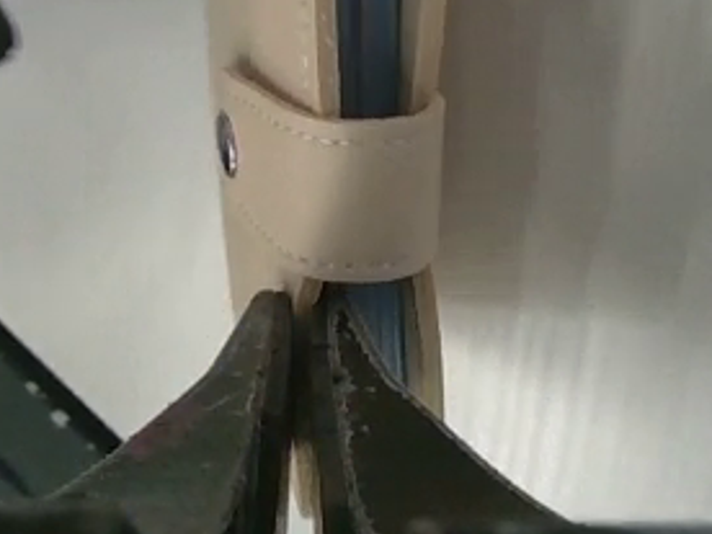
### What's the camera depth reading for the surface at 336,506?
Approx. 78 millimetres

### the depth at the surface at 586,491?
Approx. 180 millimetres

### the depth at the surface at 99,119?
Approx. 258 millimetres

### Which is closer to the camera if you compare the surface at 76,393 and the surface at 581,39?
The surface at 581,39

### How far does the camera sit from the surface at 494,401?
Approx. 188 millimetres

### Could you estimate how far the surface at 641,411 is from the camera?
Approx. 164 millimetres

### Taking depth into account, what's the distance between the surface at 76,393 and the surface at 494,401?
Approx. 202 millimetres

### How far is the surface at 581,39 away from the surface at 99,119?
Approx. 151 millimetres

